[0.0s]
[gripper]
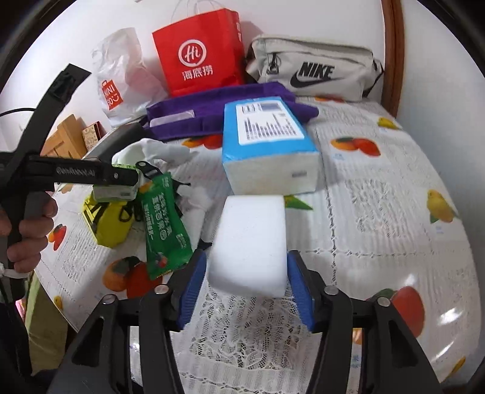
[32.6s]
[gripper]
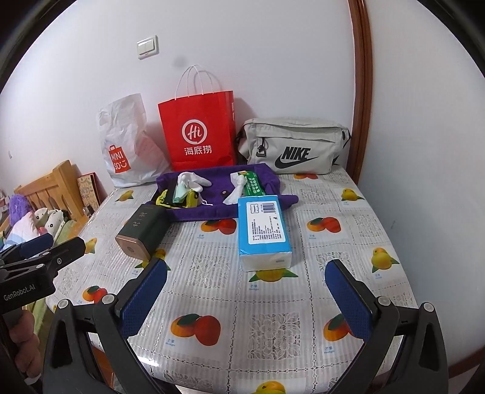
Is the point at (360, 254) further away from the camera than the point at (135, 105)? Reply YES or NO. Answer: NO
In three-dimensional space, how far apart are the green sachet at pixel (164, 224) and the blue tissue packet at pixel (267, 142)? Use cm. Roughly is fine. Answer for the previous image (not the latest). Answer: 13
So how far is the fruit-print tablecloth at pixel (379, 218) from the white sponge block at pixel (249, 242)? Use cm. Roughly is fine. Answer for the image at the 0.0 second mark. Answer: 14
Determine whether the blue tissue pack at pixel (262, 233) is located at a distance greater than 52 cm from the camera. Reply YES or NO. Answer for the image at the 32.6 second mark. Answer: NO
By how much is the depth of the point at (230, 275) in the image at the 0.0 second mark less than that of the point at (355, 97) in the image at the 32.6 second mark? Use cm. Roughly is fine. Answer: 44
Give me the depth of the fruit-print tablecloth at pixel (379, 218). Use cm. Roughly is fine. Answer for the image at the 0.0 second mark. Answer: 16
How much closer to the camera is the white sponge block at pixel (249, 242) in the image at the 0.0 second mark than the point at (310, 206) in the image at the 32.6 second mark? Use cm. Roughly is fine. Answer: 35
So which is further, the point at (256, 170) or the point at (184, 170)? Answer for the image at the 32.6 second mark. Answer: point at (184, 170)
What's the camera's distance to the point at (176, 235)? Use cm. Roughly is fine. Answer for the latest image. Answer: 41
